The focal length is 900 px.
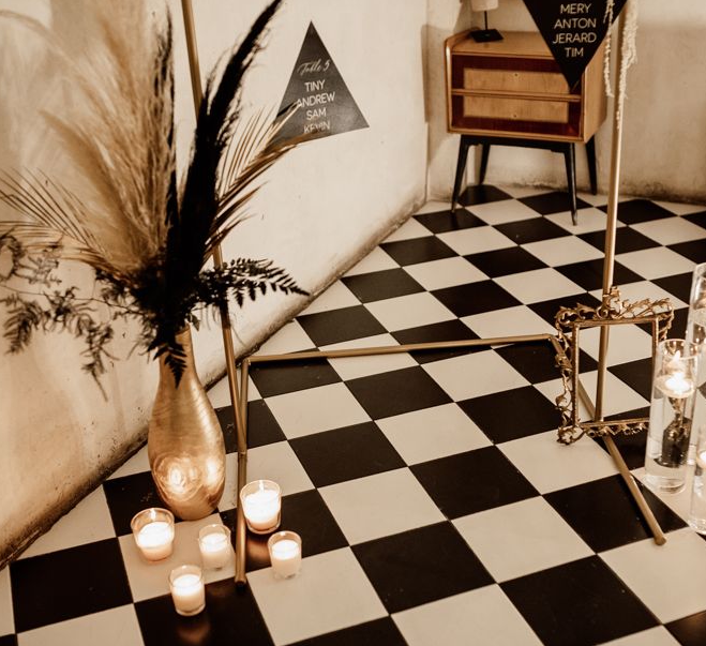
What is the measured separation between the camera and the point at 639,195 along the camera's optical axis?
14.7 feet

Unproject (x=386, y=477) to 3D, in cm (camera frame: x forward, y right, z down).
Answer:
(255, 9, 44)

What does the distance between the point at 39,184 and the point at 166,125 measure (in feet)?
1.53

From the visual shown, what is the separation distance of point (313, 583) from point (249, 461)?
22.1 inches

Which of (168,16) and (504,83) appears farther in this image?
(504,83)

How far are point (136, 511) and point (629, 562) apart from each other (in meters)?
1.31

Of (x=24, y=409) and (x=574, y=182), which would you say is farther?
(x=574, y=182)

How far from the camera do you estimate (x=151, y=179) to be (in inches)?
77.7

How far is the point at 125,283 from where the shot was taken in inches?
82.7

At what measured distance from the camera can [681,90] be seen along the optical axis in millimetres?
4215

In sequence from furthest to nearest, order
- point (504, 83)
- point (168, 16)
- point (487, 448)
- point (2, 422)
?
point (504, 83) > point (487, 448) > point (2, 422) > point (168, 16)

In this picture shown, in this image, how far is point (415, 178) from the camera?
4.37m

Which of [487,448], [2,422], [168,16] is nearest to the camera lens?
[168,16]

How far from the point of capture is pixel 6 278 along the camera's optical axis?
7.11ft

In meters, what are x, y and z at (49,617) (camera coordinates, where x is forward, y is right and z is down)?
(2.14, -0.72, 0.70)

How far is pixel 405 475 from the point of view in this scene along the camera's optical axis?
8.39 feet

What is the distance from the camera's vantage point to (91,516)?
2481 mm

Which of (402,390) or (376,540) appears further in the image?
(402,390)

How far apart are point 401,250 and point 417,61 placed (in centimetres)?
89

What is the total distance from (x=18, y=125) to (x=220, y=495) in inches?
42.2

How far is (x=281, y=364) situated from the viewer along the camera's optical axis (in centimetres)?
316

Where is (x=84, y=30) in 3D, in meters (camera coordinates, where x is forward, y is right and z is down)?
(2.31, -0.68, -0.74)

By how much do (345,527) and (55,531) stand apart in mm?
783
